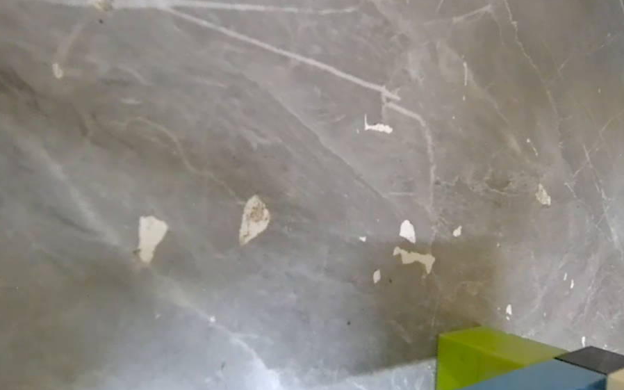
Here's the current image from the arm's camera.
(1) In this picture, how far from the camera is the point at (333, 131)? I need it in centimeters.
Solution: approx. 15 cm
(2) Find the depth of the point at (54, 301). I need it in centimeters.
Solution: approx. 11 cm
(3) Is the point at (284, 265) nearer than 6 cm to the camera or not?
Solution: nope
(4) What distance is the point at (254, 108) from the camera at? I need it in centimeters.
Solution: approx. 13 cm
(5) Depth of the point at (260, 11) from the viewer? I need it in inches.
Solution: approx. 5 in
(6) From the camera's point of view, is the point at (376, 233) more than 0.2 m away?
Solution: nope
